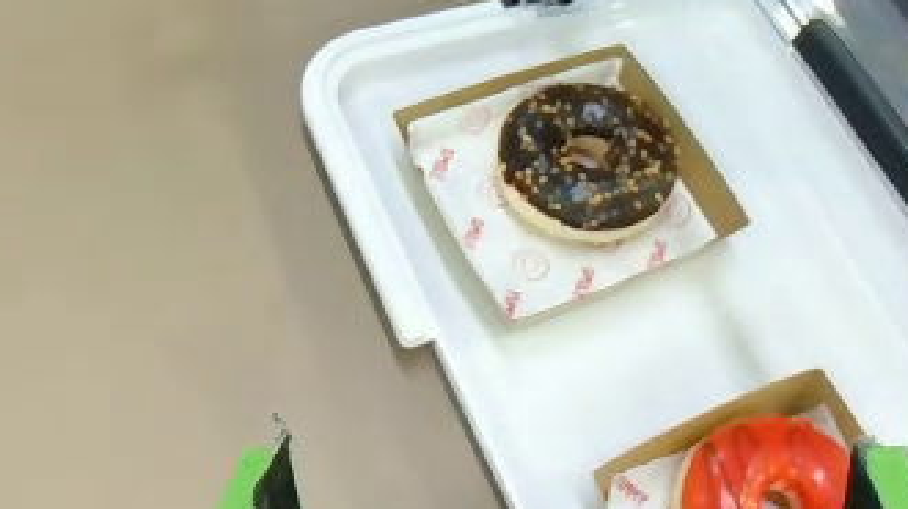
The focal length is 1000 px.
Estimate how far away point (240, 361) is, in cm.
44.2
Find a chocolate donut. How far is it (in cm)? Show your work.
Pixel: (590, 158)
Opposite edges: (502, 163), (675, 163)
Size in the image = 675 - 502 = 173 px
Physical size ~ 9.0 cm
Distance from the camera = focal length * physical size / size in the image = 1000 * 9.0 / 173 = 52.0 cm
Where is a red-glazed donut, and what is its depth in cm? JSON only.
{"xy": [755, 471], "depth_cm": 42.2}
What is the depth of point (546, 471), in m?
0.438
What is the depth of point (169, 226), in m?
0.471
